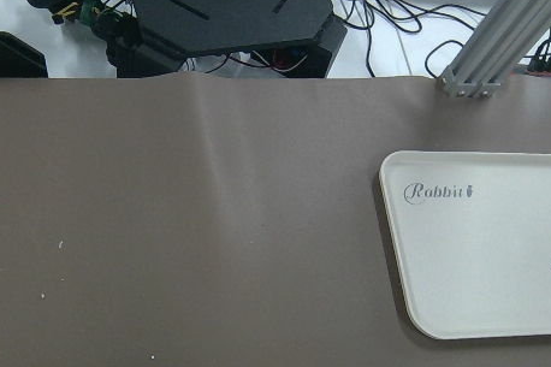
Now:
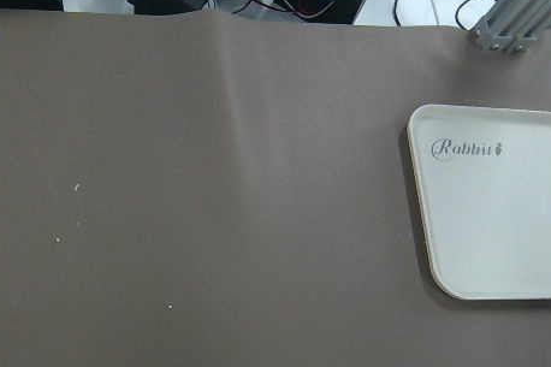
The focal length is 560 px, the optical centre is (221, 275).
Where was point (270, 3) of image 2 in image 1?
[246, 60]
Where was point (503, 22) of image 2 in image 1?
[467, 70]
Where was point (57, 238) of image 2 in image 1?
[42, 295]
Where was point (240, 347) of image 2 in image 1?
out of view
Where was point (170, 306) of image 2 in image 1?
[152, 356]
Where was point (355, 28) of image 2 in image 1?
[326, 81]
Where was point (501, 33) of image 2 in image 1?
[466, 80]
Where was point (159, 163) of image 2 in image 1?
[140, 217]
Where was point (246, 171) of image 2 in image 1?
[224, 222]
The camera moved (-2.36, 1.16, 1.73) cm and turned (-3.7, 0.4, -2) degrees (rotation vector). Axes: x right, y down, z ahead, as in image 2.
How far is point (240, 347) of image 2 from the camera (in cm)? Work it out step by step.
Match in image 1: out of view, so can't triangulate
Depth ≈ 50.5 cm
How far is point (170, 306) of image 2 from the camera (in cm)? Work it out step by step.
Match in image 1: (152, 356)
Lens distortion: small
With the camera's turn undone = (152, 356) rotated by (3.7, -0.4, 2) degrees = (146, 317)
Parallax in x = 146 - 170 = -24 px
Pixels from centre = 146 - 221 = -75 px
Depth = (focal length · move right - pixels from centre · move ahead) / parallax = (560 · (-2.36) - (-75) · 1.73) / (-24) = (-1321.6 - (-129.75)) / (-24) = -1191.85 / (-24) = 49.7 cm
